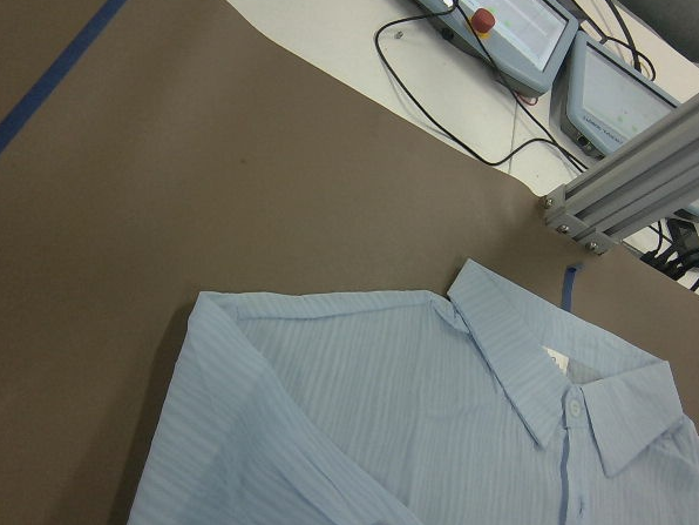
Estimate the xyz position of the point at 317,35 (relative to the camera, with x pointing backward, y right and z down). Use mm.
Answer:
(-609, -36, -252)

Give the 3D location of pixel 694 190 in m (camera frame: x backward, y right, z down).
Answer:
(-0.402, 0.255, -0.053)

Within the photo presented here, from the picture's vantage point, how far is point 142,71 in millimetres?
354

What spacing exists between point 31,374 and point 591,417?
36.3 cm

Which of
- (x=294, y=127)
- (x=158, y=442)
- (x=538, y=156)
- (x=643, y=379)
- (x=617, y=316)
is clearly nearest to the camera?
(x=158, y=442)

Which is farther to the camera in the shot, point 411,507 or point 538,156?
point 538,156

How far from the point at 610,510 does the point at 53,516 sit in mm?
344

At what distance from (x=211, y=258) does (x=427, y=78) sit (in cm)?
44.4

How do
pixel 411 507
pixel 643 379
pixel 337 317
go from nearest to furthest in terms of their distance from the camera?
pixel 411 507, pixel 337 317, pixel 643 379

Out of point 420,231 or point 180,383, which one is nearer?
point 180,383

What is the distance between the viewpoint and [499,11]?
0.74 metres

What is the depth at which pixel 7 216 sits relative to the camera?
279mm

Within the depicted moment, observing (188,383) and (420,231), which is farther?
(420,231)

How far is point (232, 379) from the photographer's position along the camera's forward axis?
0.29 metres

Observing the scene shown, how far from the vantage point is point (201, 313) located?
0.30 meters

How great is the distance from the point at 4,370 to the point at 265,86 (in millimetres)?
250

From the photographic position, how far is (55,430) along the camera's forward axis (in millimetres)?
249

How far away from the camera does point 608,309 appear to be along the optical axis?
1.520ft

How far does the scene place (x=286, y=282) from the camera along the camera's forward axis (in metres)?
0.34

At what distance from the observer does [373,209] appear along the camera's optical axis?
39.4 centimetres

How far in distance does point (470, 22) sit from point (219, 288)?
21.24 inches

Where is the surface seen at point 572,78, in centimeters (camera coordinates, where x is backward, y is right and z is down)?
(-76.3, 31.2, -25.8)

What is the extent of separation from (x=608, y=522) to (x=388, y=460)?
0.570 ft
